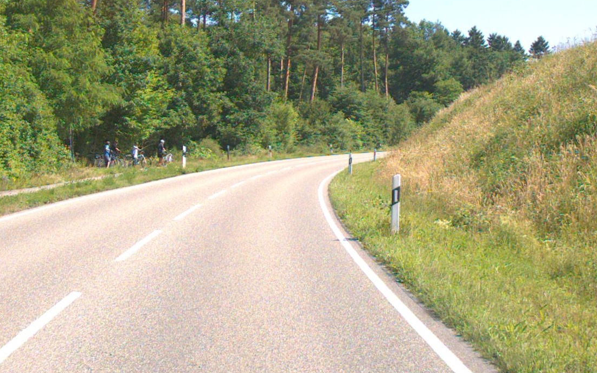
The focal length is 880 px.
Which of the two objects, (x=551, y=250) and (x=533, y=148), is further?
(x=533, y=148)

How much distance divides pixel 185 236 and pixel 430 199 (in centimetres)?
751

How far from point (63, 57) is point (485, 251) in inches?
1242

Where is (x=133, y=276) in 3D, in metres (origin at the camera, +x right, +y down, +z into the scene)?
(-1.81, 0.95, 9.59)

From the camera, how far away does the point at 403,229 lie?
1424 cm

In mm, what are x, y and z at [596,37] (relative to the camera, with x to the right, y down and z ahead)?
(8832, -4238, 26494)

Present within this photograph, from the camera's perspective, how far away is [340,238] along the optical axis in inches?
559

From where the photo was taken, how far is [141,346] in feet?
21.2

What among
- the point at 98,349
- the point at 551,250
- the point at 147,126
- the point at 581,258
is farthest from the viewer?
the point at 147,126

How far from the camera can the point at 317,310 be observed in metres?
8.01

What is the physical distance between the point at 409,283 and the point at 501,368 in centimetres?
345

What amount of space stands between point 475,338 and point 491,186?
1056 cm

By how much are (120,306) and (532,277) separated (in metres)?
4.39

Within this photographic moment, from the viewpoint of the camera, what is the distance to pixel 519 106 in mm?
23704

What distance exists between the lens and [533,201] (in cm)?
1355

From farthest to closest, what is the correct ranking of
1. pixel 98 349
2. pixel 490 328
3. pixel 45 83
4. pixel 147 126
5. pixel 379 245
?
pixel 147 126 → pixel 45 83 → pixel 379 245 → pixel 490 328 → pixel 98 349

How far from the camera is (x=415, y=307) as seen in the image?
8.44 meters

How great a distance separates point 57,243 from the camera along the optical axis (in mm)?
12479

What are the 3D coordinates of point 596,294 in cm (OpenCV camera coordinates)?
(290, 100, 884)

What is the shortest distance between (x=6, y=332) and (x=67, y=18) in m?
36.6

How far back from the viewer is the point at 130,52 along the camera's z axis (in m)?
55.3

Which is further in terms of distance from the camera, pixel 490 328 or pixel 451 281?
pixel 451 281

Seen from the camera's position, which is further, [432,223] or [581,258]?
[432,223]
